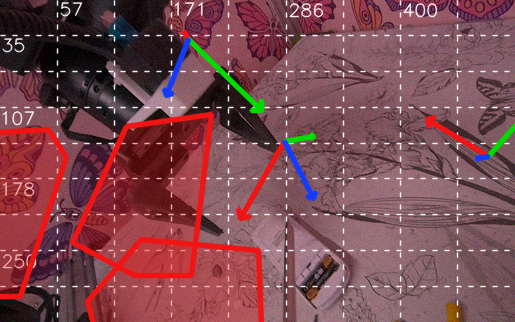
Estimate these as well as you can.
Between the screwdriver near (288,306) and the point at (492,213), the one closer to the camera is the screwdriver near (288,306).
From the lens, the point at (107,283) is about 20.9 in away.
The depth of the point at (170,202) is 9.2 in.
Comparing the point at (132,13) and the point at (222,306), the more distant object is the point at (222,306).
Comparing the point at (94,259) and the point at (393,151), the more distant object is the point at (94,259).
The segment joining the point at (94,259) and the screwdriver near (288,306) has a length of 25.3 in.
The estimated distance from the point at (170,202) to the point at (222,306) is 7.2 in.
